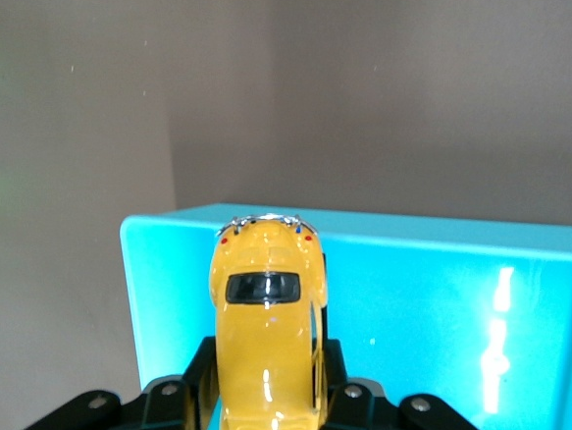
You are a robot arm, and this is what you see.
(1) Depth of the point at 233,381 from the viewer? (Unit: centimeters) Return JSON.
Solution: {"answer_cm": 13.8}
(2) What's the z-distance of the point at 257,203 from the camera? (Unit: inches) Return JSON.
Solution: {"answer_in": 13.1}
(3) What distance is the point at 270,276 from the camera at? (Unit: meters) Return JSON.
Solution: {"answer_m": 0.139}
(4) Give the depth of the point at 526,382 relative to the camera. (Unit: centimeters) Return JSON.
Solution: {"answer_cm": 28.1}
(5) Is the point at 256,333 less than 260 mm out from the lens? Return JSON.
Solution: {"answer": true}
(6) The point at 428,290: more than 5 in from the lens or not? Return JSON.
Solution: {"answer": true}
